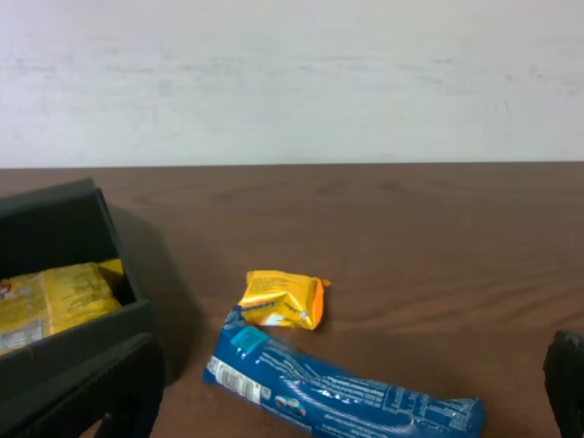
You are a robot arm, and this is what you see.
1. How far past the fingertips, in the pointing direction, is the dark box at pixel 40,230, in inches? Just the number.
9.0
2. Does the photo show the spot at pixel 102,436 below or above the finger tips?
below
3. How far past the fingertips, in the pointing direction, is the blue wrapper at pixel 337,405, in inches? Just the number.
3.5
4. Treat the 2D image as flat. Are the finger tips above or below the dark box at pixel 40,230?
below
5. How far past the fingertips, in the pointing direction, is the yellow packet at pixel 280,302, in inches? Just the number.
7.2
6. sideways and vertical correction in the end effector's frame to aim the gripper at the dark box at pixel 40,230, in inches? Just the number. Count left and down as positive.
10.6, 3.1
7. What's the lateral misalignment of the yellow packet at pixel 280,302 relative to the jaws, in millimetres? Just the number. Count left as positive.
57
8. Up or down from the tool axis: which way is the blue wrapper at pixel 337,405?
down
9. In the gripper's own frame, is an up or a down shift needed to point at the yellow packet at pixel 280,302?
down
